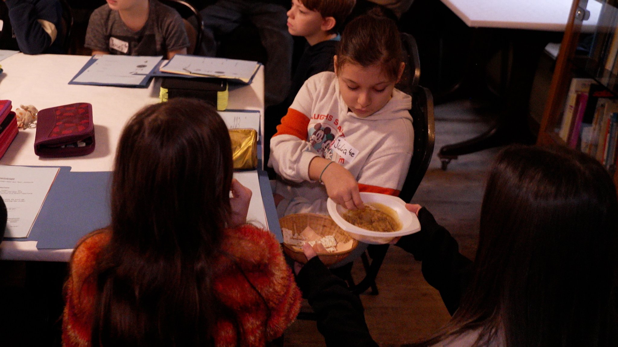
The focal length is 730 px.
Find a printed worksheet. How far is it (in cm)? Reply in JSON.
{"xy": [212, 67], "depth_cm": 206.8}
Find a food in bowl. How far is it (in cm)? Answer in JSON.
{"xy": [371, 234], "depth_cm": 151.7}
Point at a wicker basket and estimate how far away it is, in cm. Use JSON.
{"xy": [320, 230], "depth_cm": 172.9}
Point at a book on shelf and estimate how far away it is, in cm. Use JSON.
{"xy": [573, 105], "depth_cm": 271.5}
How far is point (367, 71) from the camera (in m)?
1.750
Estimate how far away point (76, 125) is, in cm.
170.8
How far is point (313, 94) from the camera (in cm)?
192.3
